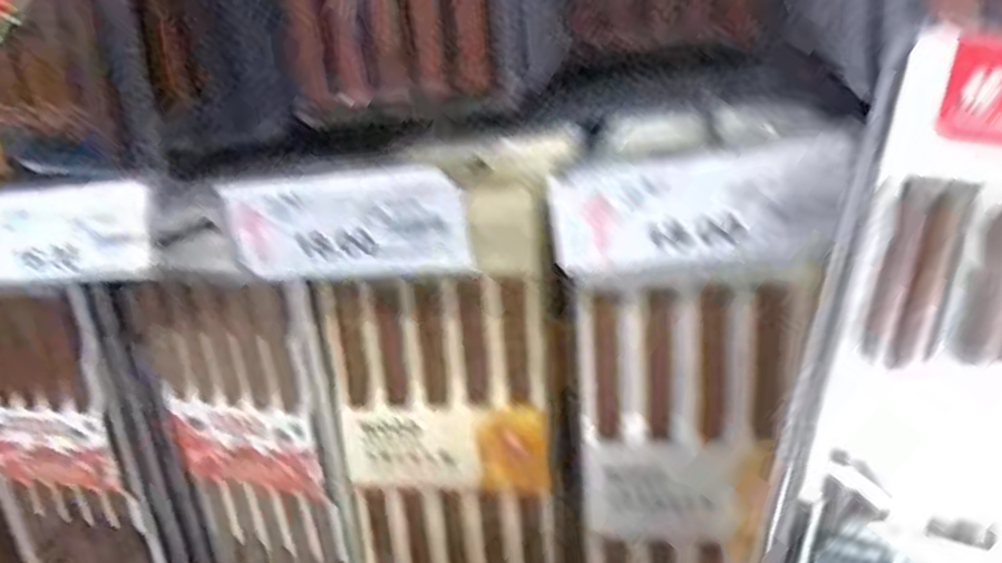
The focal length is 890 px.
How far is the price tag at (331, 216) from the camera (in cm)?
34.9
